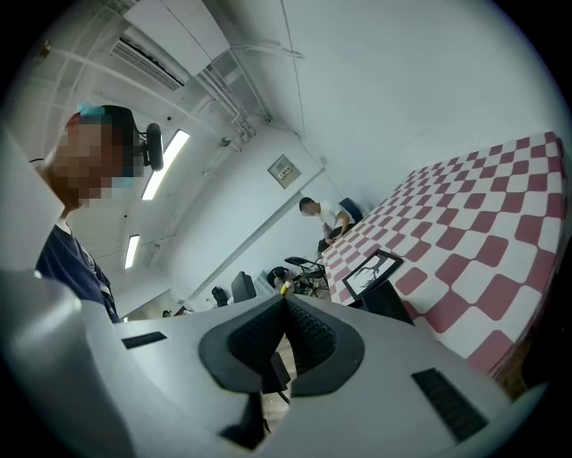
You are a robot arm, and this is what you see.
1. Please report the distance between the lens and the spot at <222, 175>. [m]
2.77
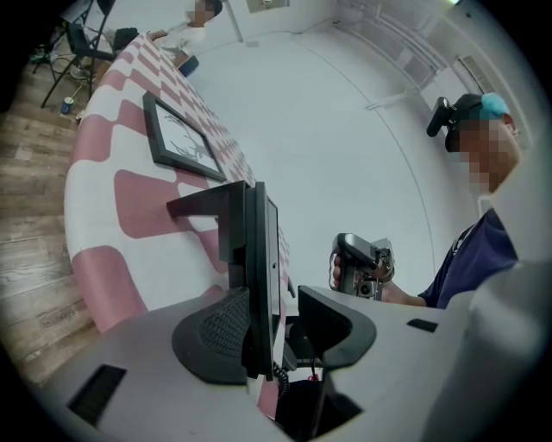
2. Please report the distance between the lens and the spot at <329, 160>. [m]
0.94
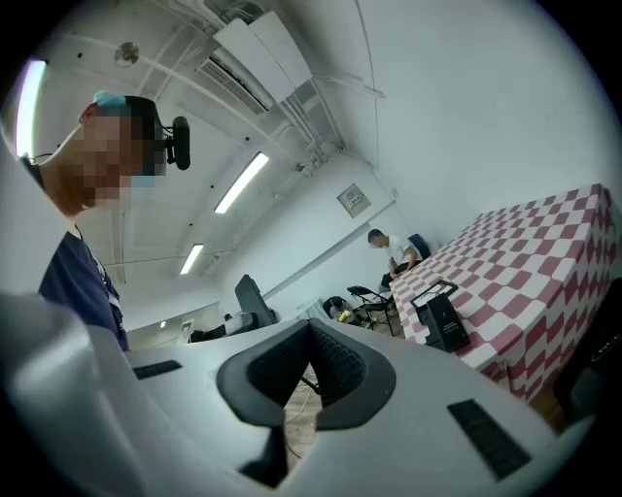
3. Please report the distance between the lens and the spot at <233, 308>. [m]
4.21
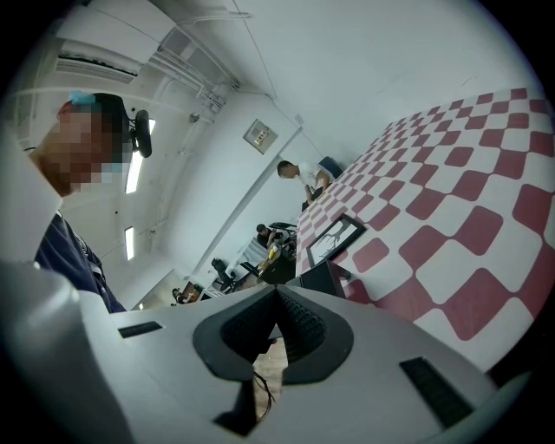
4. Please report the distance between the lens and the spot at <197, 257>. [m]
3.59
